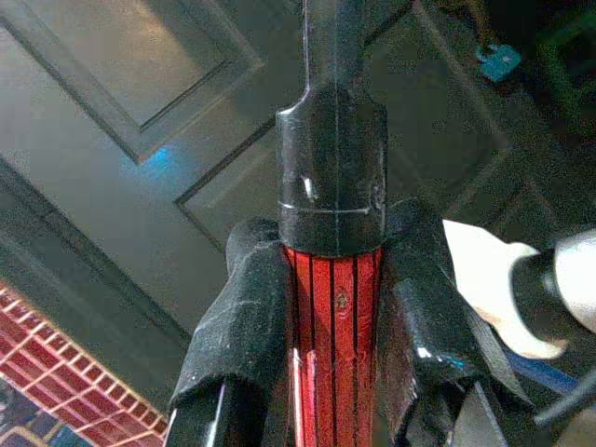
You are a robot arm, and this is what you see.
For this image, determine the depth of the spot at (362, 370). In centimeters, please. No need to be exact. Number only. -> 9
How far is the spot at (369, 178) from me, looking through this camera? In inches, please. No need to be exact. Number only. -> 3
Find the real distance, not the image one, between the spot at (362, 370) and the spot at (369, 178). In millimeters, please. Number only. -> 46
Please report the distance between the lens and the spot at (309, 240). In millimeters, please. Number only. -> 73
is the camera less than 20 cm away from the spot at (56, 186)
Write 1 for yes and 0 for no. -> 0
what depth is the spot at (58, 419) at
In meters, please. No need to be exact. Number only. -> 0.56
